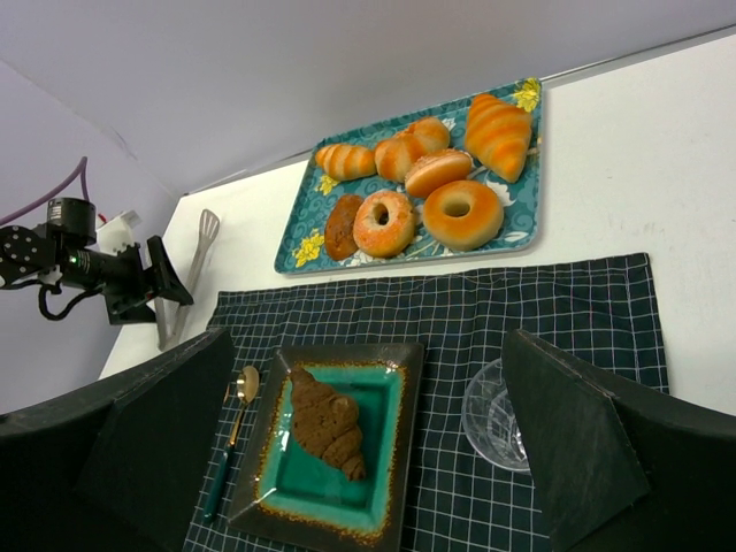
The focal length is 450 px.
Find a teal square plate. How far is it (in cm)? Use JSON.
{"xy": [292, 499], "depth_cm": 46.7}
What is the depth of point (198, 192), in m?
0.959
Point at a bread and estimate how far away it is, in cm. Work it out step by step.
Location: (499, 127)
Opposite edges: (484, 165), (510, 104)
Apparent span = √((510 − 484)² + (165 − 104)²) = 66 px
Real span ≈ 7.8 cm
Depth = focal length × real span ÷ apparent span = 450 × 7.8 ÷ 66 = 53.2 cm
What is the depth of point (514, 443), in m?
0.358
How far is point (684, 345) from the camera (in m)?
0.363
